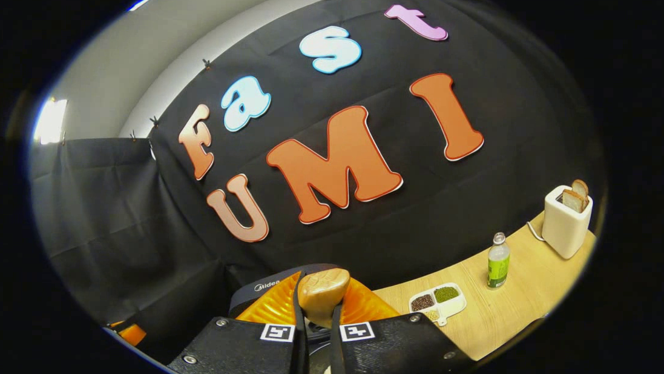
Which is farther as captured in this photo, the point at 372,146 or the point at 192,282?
the point at 192,282

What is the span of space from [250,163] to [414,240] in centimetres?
65.1

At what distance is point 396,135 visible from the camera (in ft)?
1.734

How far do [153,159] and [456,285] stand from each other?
1581mm

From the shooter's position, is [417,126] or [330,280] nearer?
[330,280]

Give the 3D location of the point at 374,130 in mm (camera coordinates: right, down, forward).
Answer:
(126, -188, 538)

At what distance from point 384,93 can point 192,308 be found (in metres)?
1.219

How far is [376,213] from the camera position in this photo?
59.2 centimetres

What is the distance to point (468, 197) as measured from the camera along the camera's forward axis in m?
0.510

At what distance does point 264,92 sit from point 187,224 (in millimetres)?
849

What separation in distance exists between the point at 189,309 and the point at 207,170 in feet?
2.446

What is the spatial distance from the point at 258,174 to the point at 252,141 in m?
0.138

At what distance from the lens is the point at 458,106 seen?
0.458 m

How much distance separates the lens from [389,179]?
0.558m

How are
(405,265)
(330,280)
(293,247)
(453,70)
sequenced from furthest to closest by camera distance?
(293,247) > (405,265) > (453,70) > (330,280)

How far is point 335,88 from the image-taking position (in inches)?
21.08

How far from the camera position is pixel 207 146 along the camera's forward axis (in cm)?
69.8

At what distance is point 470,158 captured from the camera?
0.485 m

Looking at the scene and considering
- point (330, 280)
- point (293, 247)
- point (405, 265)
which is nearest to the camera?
point (330, 280)

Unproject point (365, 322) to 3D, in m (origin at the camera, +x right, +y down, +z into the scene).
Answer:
(0.017, 0.068, 0.066)

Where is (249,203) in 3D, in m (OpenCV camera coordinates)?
(-0.318, 0.076, 0.702)

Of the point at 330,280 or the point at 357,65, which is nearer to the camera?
the point at 330,280

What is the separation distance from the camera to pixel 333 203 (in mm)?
615
